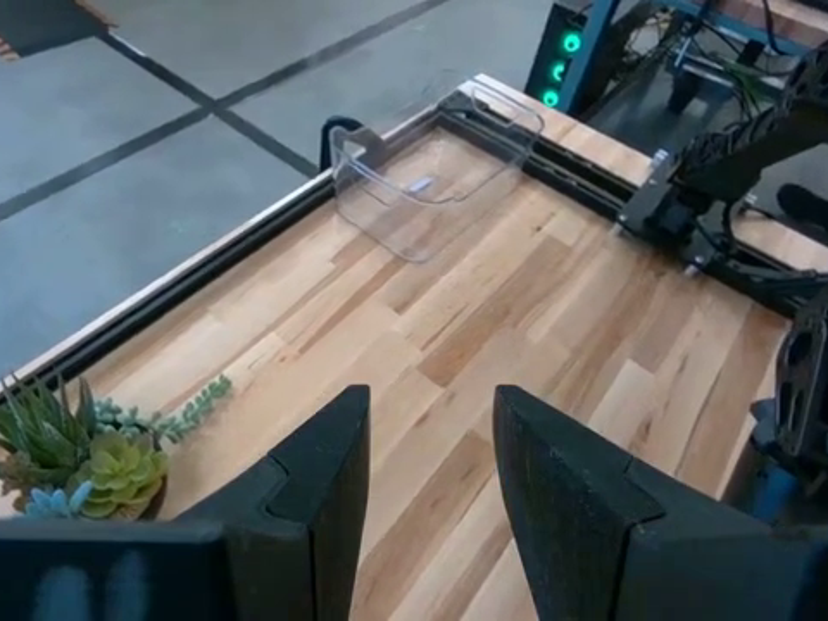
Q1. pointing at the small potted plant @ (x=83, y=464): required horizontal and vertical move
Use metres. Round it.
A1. left: 0.23, down: 0.19

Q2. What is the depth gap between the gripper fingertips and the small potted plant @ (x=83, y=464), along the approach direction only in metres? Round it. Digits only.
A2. 0.25

